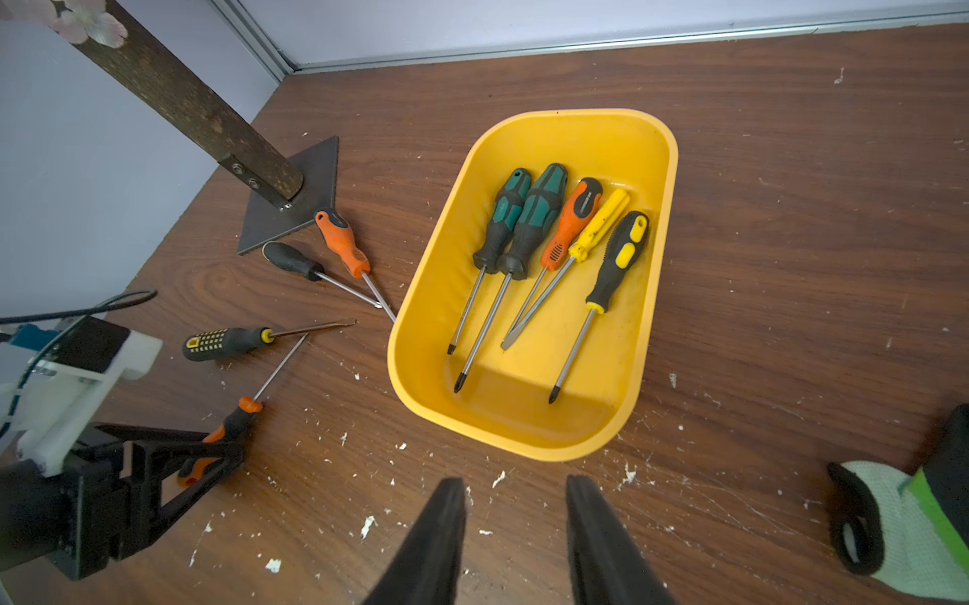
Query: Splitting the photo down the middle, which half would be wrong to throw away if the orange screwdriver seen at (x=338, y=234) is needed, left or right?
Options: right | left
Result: left
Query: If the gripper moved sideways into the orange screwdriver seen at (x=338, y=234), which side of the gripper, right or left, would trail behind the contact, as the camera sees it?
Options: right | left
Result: right
